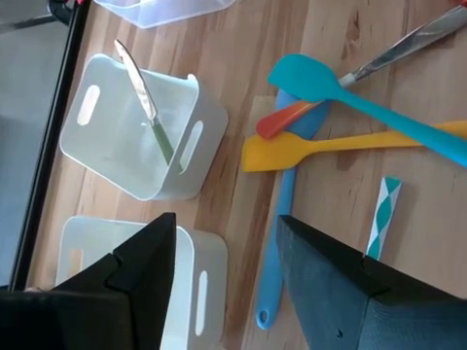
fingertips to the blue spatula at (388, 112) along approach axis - 6.8 in.
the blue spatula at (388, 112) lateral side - Right.
